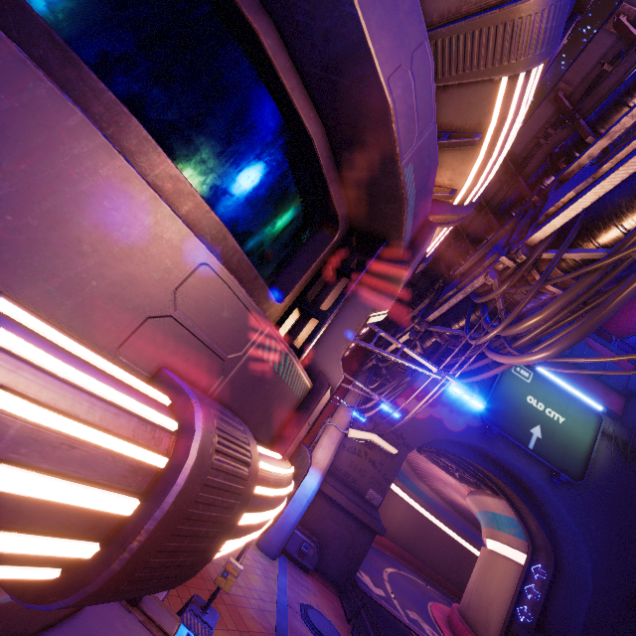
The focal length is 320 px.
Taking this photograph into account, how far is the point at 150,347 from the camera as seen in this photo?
1.47m

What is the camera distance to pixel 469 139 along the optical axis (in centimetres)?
356

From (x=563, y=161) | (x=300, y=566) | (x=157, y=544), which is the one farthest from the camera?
(x=300, y=566)

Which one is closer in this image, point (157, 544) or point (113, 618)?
point (157, 544)

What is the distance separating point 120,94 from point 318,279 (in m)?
1.95

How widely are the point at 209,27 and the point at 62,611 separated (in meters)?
4.02

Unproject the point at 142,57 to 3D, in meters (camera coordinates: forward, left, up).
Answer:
(1.88, 1.04, 1.54)

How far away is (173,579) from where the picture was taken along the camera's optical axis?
131 centimetres

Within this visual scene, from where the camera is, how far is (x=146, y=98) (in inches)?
74.9

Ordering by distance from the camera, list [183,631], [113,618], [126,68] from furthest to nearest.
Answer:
[183,631]
[113,618]
[126,68]

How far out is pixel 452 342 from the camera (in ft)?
38.2

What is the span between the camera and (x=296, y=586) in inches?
552

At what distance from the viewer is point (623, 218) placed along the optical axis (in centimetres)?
548

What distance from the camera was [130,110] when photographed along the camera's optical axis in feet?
6.11

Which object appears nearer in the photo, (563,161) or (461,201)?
(461,201)

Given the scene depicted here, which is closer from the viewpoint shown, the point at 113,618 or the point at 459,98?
the point at 113,618

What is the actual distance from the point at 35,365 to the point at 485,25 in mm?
3978

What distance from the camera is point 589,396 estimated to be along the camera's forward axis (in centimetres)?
2556

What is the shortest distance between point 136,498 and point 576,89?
1139 centimetres

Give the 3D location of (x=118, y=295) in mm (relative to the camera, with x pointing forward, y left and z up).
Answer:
(1346, 843, 95)

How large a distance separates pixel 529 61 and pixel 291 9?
232 cm

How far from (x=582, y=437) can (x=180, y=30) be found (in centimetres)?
2901

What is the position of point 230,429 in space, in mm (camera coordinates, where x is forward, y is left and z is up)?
(1462, 404, -514)
